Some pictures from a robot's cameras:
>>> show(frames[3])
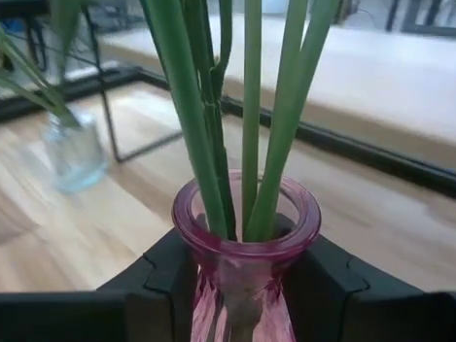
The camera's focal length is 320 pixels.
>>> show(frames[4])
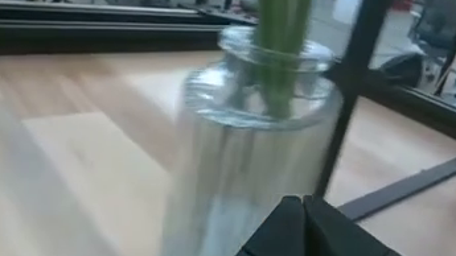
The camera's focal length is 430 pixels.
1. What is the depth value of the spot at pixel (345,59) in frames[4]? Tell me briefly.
Its depth is about 14.5 cm.
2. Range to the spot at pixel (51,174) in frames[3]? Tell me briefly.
Estimated at 36.9 cm.
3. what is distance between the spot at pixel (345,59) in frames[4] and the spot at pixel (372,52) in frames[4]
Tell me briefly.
About 0.9 cm, straight-line.
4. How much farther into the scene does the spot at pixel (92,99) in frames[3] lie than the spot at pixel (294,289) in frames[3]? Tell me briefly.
About 48.1 cm further away.
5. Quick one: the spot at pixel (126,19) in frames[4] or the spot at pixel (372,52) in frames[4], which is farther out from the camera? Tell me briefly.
I'd go with the spot at pixel (126,19) in frames[4].
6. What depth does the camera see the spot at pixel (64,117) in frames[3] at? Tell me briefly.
Roughly 32.5 cm.
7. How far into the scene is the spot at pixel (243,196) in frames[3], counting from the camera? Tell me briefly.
Close to 8.7 cm.
